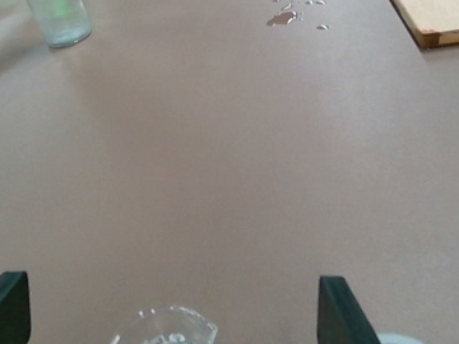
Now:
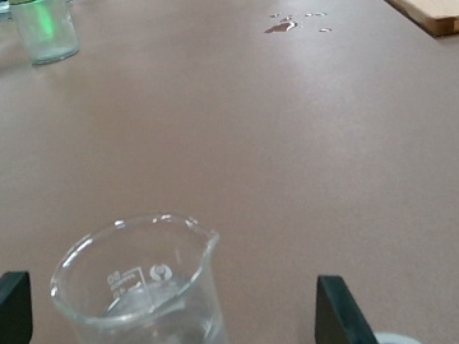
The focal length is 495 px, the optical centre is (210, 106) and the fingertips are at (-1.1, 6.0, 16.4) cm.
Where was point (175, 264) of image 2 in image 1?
[187, 335]
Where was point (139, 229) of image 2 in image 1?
[159, 316]
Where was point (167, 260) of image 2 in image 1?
[182, 332]
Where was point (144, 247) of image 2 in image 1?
[164, 328]
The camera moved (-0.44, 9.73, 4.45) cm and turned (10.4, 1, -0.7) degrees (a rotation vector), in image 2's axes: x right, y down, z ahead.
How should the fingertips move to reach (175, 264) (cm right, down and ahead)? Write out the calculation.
In image 1: (187, 335)
Lens distortion: small
With the camera's turn undone = (187, 335) rotated by (-10.4, -1, 0.7) degrees = (172, 455)
Parallax in y = 455 - 264 = 191 px
Pixels from centre = 455 - 106 = 349 px
Depth = (focal length * move down - pixels from centre * move ahead) / parallax = (495 * 9.73 - 349 * 4.45) / 191 = (4816.35 - 1553.05) / 191 = 3263.3 / 191 = 17.1 cm
Right of the camera = (x - centre x) * depth / focal length = (175 - 210) * 17.1 / 495 = -1.2 cm
Down from the camera = (y - centre y) * depth / focal length = (264 - 106) * 17.1 / 495 = 5.5 cm
Offset = (right, down, depth) - fingertips = (-1.2, 5.5, 17.1) - (-1.1, 6.0, 16.4) = (-0.1, -0.5, 0.7) cm
Would closing now pinch that exact spot? maybe
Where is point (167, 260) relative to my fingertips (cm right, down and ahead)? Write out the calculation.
In image 1: (182, 332)
Lens distortion: small
With the camera's turn undone = (182, 332) rotated by (-10.4, -1, 0.7) degrees = (166, 452)
Parallax in y = 452 - 260 = 192 px
Pixels from centre = 452 - 106 = 346 px
Depth = (focal length * move down - pixels from centre * move ahead) / parallax = (495 * 9.73 - 346 * 4.45) / 192 = (4816.35 - 1539.7) / 192 = 3276.65 / 192 = 17.1 cm
Right of the camera = (x - centre x) * depth / focal length = (167 - 210) * 17.1 / 495 = -1.5 cm
Down from the camera = (y - centre y) * depth / focal length = (260 - 106) * 17.1 / 495 = 5.3 cm
Offset = (right, down, depth) - fingertips = (-1.5, 5.3, 17.1) - (-1.1, 6.0, 16.4) = (-0.4, -0.7, 0.7) cm
Would closing now pinch that exact spot? maybe
